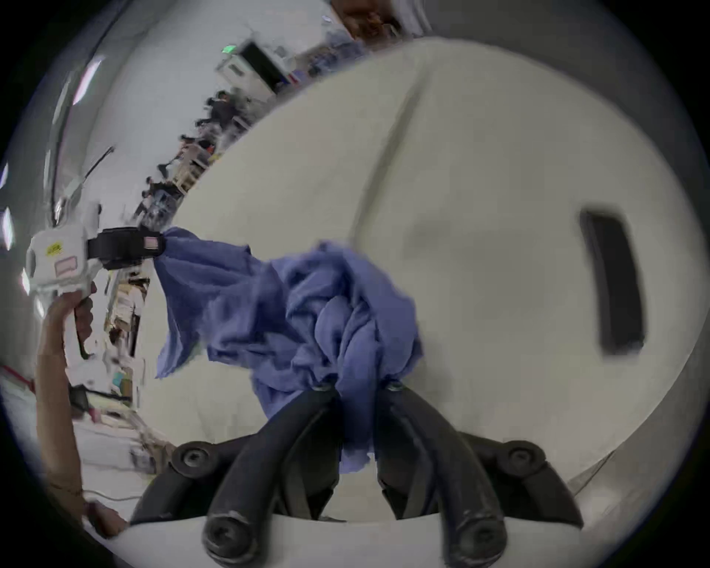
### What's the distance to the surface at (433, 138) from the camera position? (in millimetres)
320

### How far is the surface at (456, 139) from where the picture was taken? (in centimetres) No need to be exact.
30

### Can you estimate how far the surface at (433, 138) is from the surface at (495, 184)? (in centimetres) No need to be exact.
17

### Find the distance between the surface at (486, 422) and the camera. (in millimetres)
154

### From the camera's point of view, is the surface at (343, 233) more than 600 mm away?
no

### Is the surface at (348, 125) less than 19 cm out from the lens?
no

